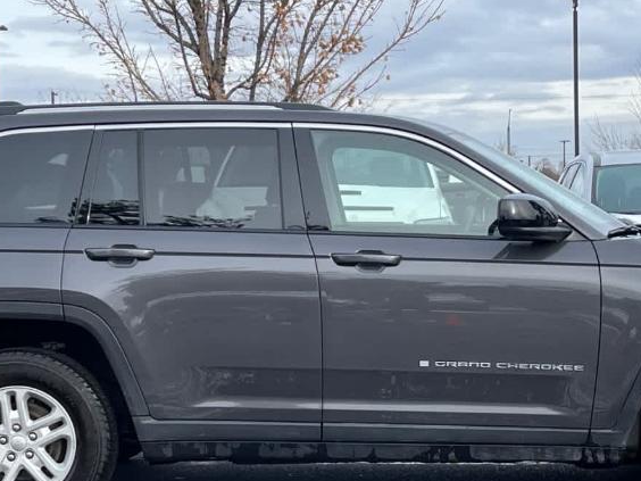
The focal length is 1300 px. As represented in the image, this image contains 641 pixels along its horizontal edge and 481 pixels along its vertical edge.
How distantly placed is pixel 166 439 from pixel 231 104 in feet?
5.06

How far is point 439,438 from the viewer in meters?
5.59

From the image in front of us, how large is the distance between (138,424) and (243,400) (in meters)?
0.49

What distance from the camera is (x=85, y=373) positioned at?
579 centimetres

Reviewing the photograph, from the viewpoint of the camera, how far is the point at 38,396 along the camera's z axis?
579 centimetres

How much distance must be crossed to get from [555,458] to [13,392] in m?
2.41

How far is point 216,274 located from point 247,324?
0.26 m

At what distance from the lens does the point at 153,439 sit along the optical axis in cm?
575

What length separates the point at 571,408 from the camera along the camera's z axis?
5.55 m

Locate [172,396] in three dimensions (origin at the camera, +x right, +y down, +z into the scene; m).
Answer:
(-0.65, 0.68, 5.71)

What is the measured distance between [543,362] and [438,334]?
1.54 feet

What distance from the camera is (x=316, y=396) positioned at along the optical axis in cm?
563

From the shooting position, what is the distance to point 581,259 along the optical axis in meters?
5.55

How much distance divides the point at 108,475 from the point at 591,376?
219 cm

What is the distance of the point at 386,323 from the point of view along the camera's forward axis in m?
5.55

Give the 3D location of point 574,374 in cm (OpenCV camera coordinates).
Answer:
(109, 58, 553)

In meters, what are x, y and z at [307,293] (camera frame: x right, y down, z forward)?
(-0.06, 0.23, 5.59)

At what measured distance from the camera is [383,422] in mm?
5614
